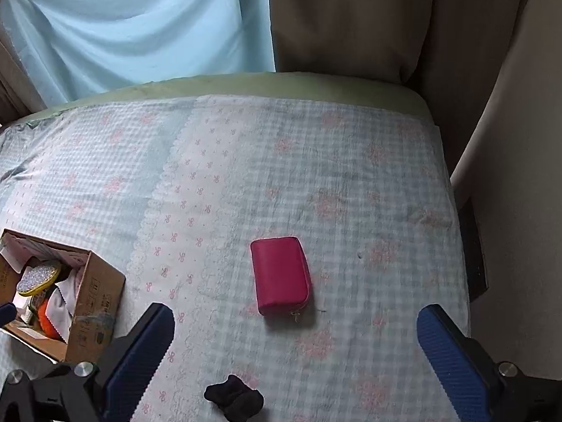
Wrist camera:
Planning a pinch grasp on the pink pouch: how wide is it?
A: 7 centimeters B: 4 centimeters
A
What's the camera depth reading for the cardboard box?
A: 166 centimeters B: 35 centimeters C: 59 centimeters D: 99 centimeters
B
Need the farther of the pink pouch and the bedspread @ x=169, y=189 from the camera.
A: the bedspread B: the pink pouch
A
How long is the pink pouch physically?
A: 6 centimeters B: 10 centimeters
B
